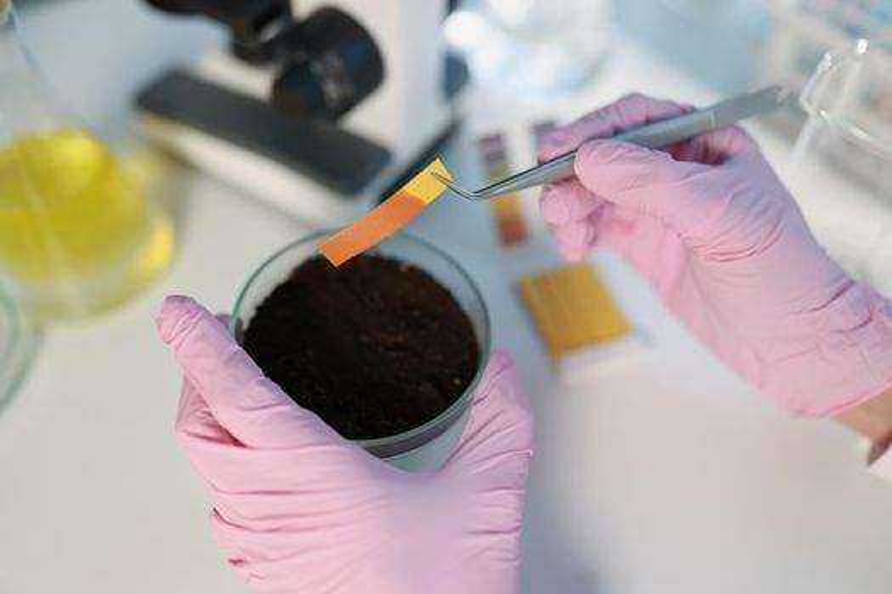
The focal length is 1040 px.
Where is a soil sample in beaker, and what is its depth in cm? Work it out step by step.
Pixel: (366, 345)
Opposite edges: (250, 321), (476, 367)
Span in the image = √((476 - 250)² + (367 - 321)²) = 231 px
Real span ≈ 8.0 cm
Depth = focal length · real span / span in the image = 1040 · 8.0 / 231 = 36.0 cm
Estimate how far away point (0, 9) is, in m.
0.38
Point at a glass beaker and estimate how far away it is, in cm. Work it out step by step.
Pixel: (451, 277)
Opposite edges: (301, 240), (464, 423)
Span in the image = √((464 - 301)² + (423 - 240)²) = 245 px
Real span ≈ 8.7 cm
Depth = focal length · real span / span in the image = 1040 · 8.7 / 245 = 36.9 cm
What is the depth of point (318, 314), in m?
0.37
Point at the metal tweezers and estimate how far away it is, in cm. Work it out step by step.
Pixel: (641, 140)
Opposite edges: (457, 194), (787, 92)
Span in the image = √((787 - 457)² + (194 - 92)²) = 345 px
Real span ≈ 12.3 cm
Depth = focal length · real span / span in the image = 1040 · 12.3 / 345 = 37.1 cm
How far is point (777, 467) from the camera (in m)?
0.41
